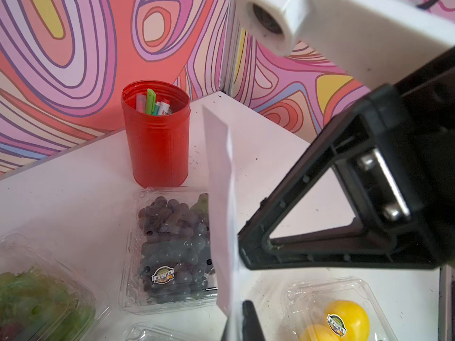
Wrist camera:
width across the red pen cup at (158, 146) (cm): 10.1
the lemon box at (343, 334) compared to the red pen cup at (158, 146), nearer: lemon box
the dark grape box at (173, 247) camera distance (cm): 29.6
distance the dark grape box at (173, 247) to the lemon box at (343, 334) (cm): 23.2
